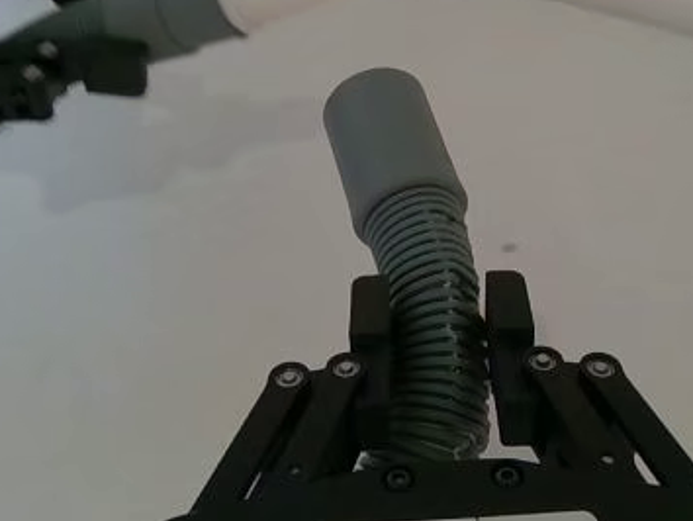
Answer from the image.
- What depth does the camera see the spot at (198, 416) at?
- about 280 millimeters
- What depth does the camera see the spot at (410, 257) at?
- about 170 millimeters
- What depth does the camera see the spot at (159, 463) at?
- about 272 millimeters
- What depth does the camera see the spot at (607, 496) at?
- about 115 millimeters
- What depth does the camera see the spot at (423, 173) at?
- about 179 millimeters
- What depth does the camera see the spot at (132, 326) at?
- about 314 millimeters
